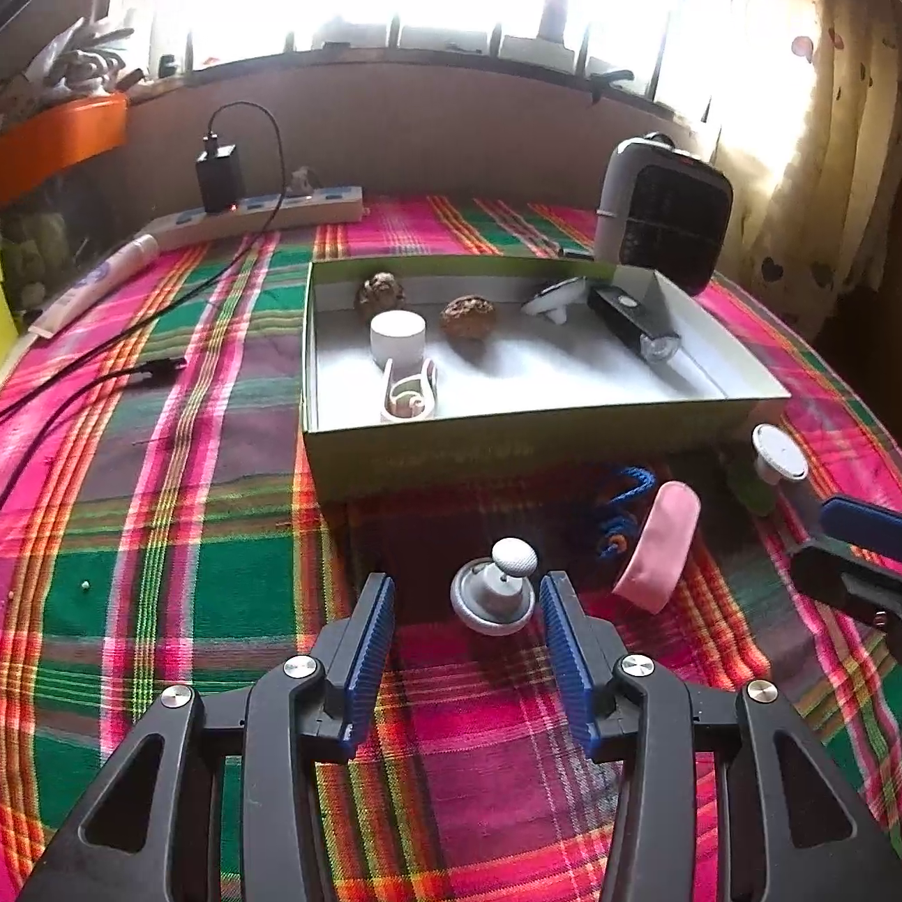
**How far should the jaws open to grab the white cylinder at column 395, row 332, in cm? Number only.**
2.6

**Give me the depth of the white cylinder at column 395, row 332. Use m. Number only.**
0.193

